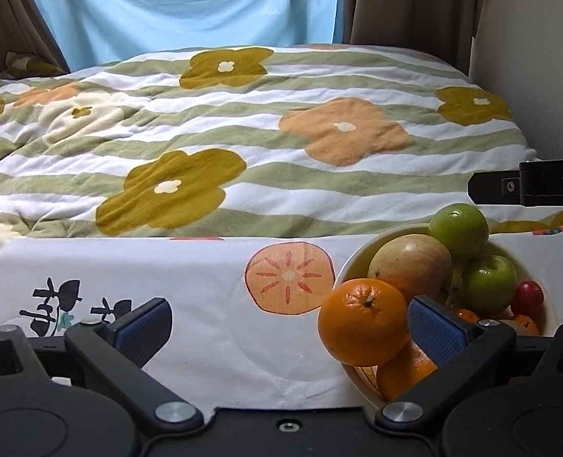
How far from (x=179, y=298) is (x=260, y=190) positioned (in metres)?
0.384

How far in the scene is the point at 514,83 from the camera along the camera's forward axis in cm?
103.1

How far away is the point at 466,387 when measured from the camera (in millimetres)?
69

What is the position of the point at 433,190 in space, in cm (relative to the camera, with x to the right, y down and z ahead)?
(29.3, -7.2, 70.2)

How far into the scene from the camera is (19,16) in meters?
1.130

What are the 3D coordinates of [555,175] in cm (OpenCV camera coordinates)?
(11.6, -2.2, 13.3)

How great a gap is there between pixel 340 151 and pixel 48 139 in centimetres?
75.5

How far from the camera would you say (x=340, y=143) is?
807mm

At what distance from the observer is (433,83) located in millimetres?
1025

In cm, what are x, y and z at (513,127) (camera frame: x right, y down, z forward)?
(56.9, -24.4, 80.0)

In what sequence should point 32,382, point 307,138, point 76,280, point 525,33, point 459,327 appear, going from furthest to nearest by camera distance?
1. point 525,33
2. point 307,138
3. point 76,280
4. point 459,327
5. point 32,382

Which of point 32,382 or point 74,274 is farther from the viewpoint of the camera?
point 74,274

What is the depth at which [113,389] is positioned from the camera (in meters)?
0.069

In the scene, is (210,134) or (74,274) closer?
(74,274)

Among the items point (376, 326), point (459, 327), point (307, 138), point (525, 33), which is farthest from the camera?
point (525, 33)

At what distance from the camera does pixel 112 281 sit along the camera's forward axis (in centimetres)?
35.0

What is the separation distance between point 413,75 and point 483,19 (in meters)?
0.458

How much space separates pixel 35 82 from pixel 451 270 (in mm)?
1426

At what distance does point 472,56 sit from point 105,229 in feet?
4.549

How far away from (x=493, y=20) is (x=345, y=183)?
94.8 centimetres

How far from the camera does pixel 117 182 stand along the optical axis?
2.490 ft

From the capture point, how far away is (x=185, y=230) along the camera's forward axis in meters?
0.625
